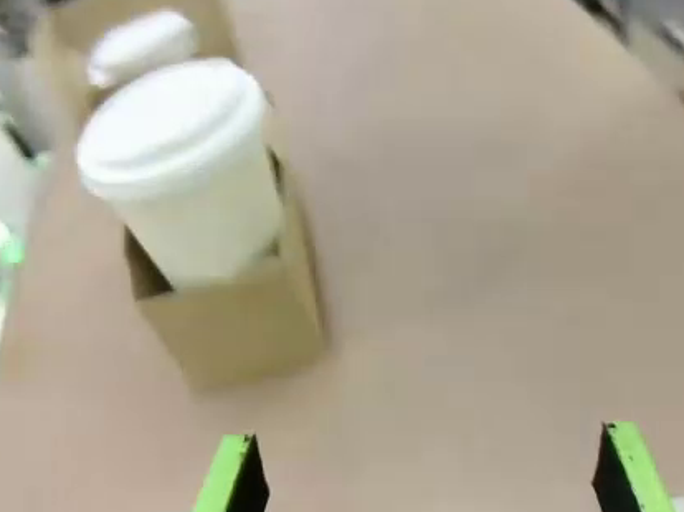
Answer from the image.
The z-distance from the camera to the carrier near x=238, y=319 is 12.5in.
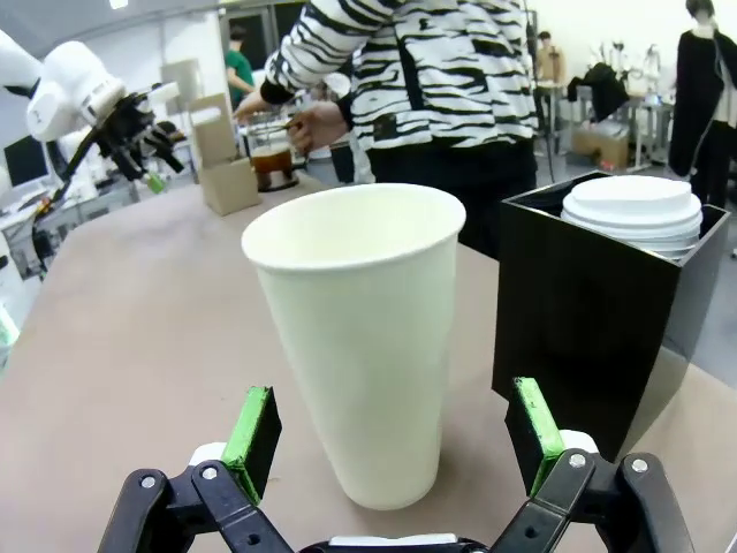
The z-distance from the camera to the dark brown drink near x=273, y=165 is 32.8in.
